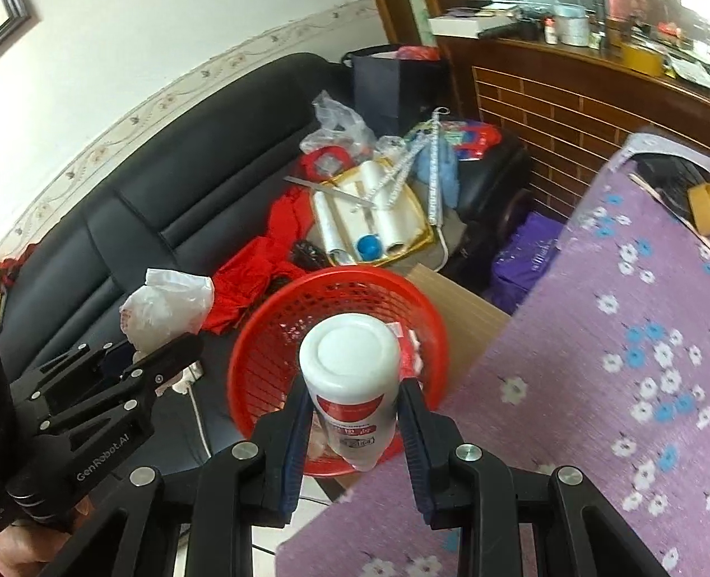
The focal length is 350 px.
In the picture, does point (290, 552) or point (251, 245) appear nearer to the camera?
point (290, 552)

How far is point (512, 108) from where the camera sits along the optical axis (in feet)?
2.815

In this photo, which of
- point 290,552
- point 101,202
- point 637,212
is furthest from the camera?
point 101,202

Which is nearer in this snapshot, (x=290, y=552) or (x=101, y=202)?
(x=290, y=552)

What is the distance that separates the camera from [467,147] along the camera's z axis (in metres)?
0.876

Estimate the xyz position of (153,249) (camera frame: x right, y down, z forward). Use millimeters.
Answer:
(-604, -122, 902)

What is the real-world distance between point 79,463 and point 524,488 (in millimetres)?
155

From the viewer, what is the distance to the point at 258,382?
1.099 ft

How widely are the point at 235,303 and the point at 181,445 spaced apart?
0.402 m

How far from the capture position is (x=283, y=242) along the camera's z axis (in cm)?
97.7

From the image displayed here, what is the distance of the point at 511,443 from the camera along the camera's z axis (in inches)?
9.17

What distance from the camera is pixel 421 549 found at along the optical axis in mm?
200

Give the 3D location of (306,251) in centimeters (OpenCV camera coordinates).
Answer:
(-12.5, -9.6, 88.3)

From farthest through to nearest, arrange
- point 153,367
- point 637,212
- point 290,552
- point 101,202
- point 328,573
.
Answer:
point 101,202 > point 637,212 > point 290,552 > point 328,573 > point 153,367

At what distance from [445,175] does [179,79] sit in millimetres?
956

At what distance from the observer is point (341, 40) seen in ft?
3.828

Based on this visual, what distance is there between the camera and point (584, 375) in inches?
9.66

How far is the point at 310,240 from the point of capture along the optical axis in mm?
897

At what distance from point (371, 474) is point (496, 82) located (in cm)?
105.4

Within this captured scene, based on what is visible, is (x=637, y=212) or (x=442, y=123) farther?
(x=442, y=123)

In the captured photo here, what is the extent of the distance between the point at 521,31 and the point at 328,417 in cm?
102.8

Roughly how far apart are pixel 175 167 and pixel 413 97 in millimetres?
762

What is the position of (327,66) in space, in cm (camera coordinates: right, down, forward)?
(-9.2, -75.6, 99.5)
